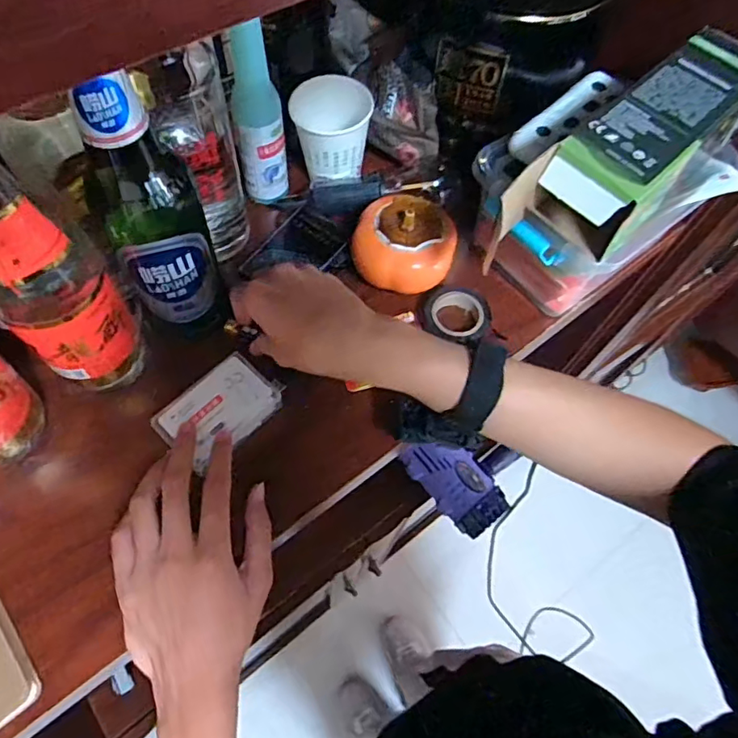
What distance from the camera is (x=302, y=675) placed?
1631mm

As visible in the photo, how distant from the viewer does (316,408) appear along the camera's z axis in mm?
438

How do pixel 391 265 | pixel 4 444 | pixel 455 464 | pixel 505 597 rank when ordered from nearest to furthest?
pixel 4 444 < pixel 391 265 < pixel 455 464 < pixel 505 597

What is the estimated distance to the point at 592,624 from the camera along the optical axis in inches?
48.26

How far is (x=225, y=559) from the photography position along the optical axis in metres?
0.346

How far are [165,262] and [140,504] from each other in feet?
0.530

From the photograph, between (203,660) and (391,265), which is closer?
(203,660)

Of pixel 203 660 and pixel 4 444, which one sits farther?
pixel 4 444

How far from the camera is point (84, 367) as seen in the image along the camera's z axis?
1.263 feet

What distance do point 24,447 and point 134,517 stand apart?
11.5 centimetres

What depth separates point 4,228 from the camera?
27.4 cm

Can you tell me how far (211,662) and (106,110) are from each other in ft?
1.067

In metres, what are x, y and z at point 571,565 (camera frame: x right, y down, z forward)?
(0.455, 0.442, 1.246)

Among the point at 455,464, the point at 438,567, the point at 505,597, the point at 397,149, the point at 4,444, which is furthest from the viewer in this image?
the point at 438,567

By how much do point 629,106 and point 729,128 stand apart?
0.105 metres

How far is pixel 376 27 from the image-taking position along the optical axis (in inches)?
19.35

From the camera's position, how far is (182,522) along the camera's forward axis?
349 mm

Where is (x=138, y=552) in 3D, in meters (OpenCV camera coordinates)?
(-0.148, 0.117, 0.345)

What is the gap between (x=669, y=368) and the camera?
6.497 ft

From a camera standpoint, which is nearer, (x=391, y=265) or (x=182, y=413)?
(x=182, y=413)

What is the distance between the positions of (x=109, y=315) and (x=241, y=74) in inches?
8.75

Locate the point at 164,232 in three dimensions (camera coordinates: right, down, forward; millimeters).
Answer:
(-133, -89, 342)
